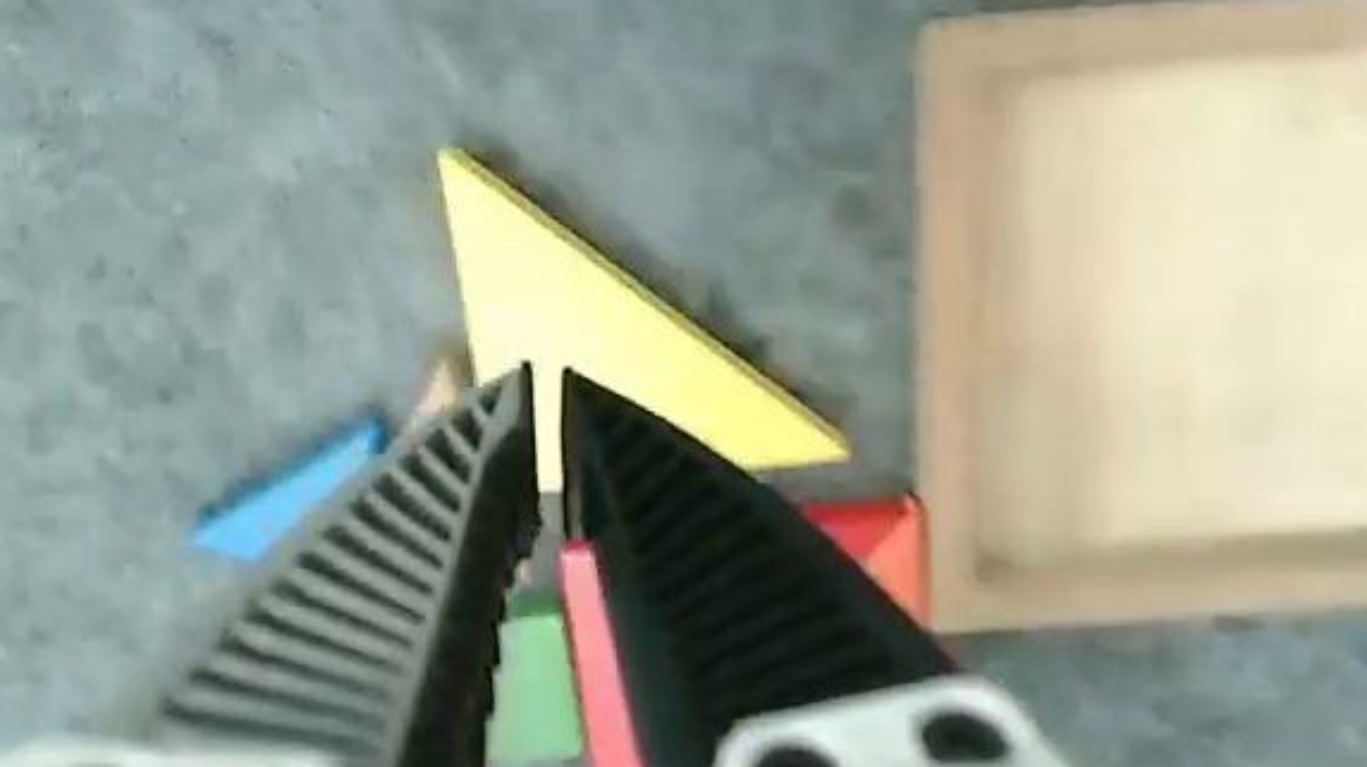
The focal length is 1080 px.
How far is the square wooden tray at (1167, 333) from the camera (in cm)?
21.6
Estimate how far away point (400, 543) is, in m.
0.097
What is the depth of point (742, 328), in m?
0.213
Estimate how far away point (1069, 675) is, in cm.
23.2
